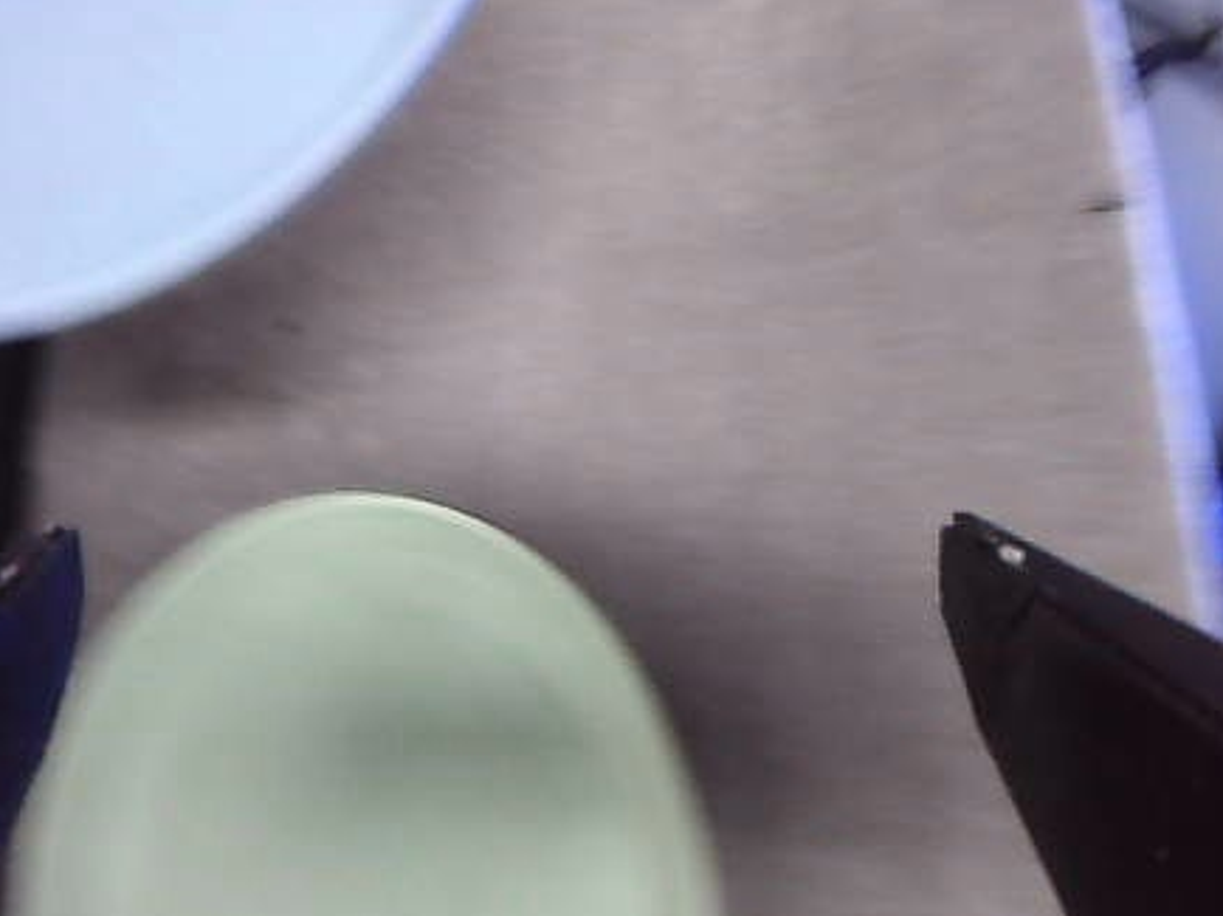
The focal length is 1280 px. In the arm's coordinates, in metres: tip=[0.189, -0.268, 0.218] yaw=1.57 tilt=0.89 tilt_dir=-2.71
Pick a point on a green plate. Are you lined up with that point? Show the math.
Green plate: at (457, 790)
Where the gripper would land, going straight down: (934, 743)
Offset right in the picture: about -0.122 m
Offset up in the picture: about -0.006 m
Picture right, in the arm's axes = (cos(yaw), sin(yaw)) = (cos(1.57), sin(1.57)) = (0.001, 1.000)
Picture up, in the arm's axes = (-sin(yaw), cos(yaw)) = (-1.000, 0.001)
Move = offset right * picture right + offset up * picture up = -0.122 * (0.001, 1.000) + (-0.006) * (-1.000, 0.001) = (0.006, -0.122) m
Target = tip + move = (0.189, -0.268) + (0.006, -0.122) = (0.195, -0.390) m
Length of the move = sqrt(0.006^2 + (-0.122)^2) = 0.122 m
Lined up (within 0.02 m)? 0.122 >= 0.02, so no
